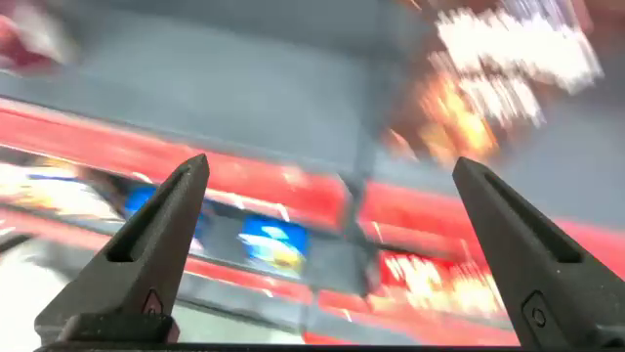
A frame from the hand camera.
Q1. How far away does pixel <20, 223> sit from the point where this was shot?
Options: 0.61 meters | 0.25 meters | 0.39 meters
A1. 0.61 meters

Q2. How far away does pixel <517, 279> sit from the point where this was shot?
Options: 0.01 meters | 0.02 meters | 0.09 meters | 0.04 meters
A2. 0.09 meters

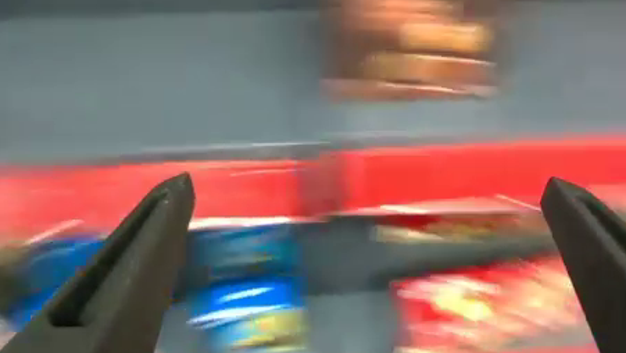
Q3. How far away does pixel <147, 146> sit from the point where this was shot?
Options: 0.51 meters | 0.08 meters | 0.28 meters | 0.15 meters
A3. 0.28 meters

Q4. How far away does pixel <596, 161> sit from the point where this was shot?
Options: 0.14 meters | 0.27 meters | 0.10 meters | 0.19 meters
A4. 0.27 meters

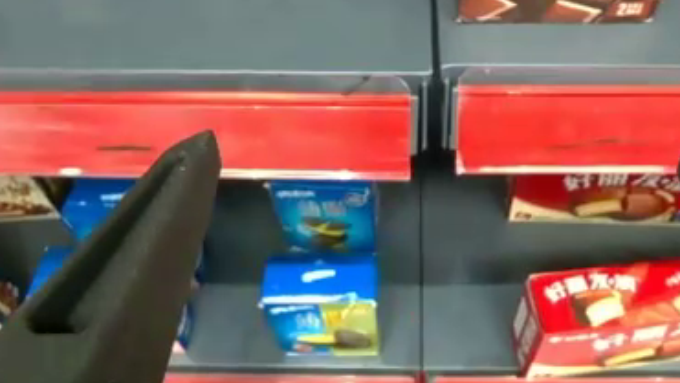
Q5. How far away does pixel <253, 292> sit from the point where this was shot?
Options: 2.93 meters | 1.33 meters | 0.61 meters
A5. 0.61 meters

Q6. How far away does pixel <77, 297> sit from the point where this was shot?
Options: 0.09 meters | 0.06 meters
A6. 0.09 meters

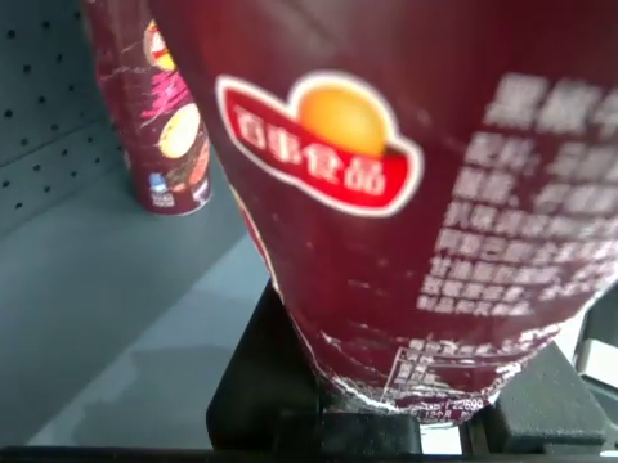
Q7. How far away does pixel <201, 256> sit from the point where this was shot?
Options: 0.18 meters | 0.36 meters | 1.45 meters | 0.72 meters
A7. 0.36 meters

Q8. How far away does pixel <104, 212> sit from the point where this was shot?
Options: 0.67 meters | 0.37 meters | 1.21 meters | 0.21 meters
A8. 0.37 meters

